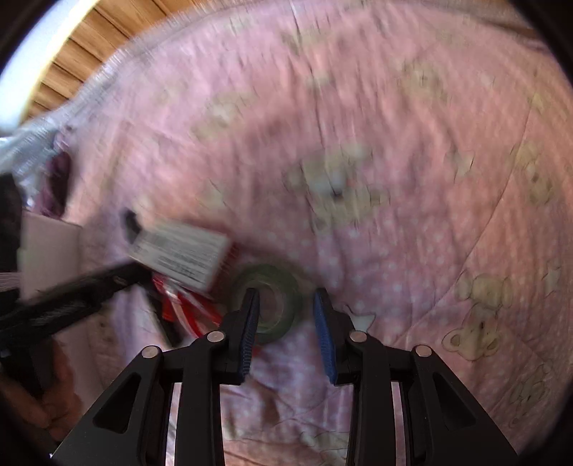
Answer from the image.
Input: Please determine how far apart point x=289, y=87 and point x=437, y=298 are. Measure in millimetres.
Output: 189 millimetres.
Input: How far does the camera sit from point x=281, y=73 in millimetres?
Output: 160 millimetres.
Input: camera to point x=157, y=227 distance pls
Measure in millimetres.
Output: 141 millimetres.
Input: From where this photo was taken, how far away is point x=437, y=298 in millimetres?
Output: 102 millimetres.
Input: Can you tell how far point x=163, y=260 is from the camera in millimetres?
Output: 128 millimetres.
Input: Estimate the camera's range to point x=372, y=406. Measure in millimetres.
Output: 46 millimetres.
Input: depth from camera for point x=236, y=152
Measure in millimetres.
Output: 156 millimetres.
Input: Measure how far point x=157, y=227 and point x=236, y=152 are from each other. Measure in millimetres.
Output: 81 millimetres.
